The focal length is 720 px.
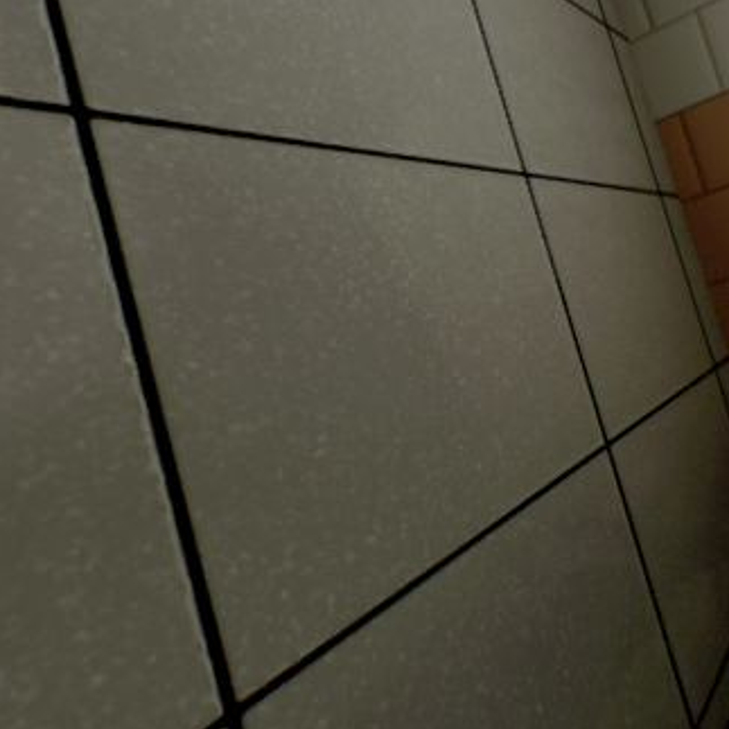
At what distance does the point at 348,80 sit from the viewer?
89 centimetres

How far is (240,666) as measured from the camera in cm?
60

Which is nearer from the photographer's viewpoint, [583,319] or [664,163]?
[583,319]

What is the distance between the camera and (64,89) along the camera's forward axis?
0.59 meters

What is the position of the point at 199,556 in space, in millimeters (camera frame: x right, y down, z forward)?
(-123, 146, 595)

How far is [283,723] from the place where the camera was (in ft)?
2.03

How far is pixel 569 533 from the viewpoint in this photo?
3.40 feet

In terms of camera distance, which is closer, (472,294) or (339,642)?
(339,642)

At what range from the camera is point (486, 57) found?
3.98ft

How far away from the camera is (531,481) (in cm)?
99

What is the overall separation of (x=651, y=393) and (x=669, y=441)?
0.35ft

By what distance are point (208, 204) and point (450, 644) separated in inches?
20.3

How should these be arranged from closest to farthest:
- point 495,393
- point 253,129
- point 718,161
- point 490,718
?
point 253,129 → point 490,718 → point 495,393 → point 718,161

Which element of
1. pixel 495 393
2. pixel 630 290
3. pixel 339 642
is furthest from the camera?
pixel 630 290

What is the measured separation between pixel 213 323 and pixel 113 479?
0.16m

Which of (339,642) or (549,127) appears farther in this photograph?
(549,127)

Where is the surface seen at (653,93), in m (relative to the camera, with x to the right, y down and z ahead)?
(0.85, -0.79, 1.97)

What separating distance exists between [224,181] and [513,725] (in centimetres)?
67

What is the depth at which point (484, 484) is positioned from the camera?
2.97 feet

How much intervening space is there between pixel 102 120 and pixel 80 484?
0.30 m

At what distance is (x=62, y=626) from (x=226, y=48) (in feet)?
1.80

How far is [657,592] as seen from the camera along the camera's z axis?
1216mm

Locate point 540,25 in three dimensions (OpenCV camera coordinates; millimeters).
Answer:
(380, -727, 1458)
